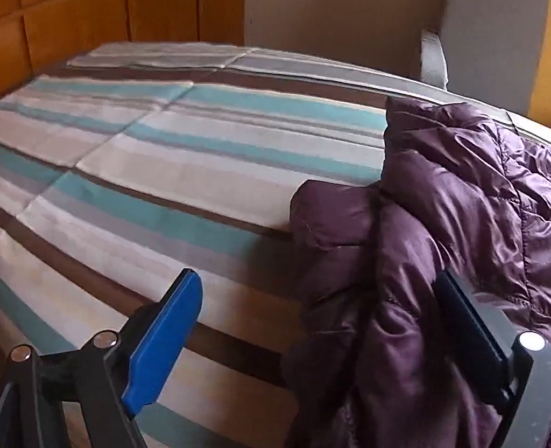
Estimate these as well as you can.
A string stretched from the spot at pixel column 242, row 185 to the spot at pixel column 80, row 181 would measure 15.7 cm.
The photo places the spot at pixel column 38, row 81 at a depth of 49.4 cm.
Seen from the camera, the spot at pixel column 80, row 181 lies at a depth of 27.0 cm.
